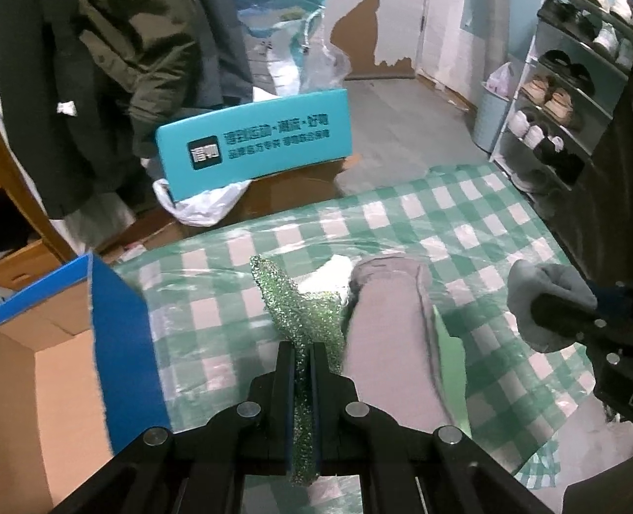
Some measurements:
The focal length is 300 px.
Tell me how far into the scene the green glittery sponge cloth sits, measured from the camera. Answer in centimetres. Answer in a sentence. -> The depth is 14.4 cm.
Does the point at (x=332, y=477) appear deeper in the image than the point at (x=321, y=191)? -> No
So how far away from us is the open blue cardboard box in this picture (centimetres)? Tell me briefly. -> Somewhere near 26.1 cm.
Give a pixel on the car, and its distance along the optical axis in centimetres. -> I can't spot any car.
